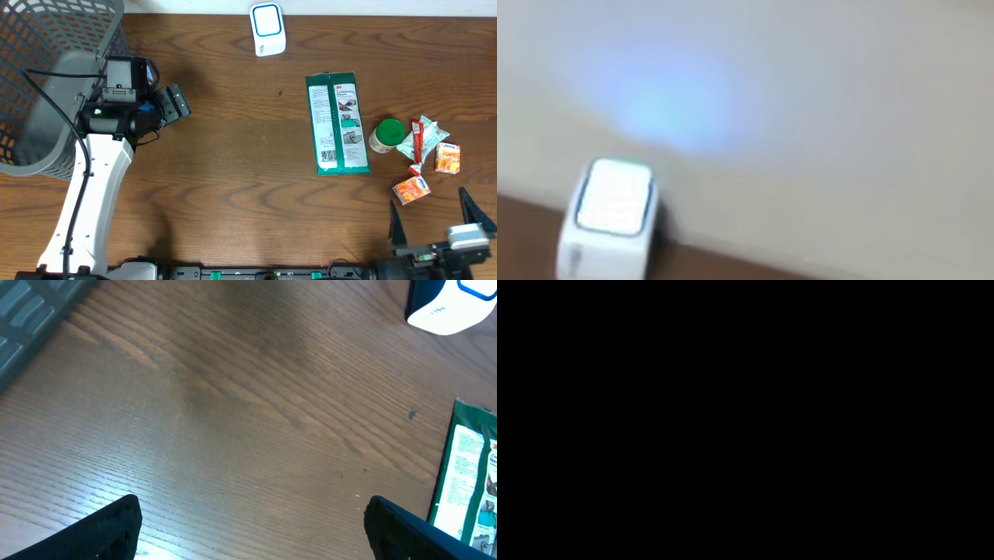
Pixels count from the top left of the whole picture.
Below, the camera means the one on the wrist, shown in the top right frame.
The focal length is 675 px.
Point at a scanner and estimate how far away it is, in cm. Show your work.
Position in the image: (611, 229)
Edge pixels: (564, 218), (652, 235)
Apparent size = sqrt((652 - 564)**2 + (235 - 218)**2) = 90 px
True size ~ 9.2 cm
Distance from the camera = focal length * true size / apparent size = 675 * 9.2 / 90 = 69.0 cm
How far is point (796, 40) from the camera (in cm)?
71.0
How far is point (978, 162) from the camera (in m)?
0.74
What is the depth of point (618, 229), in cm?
69.1
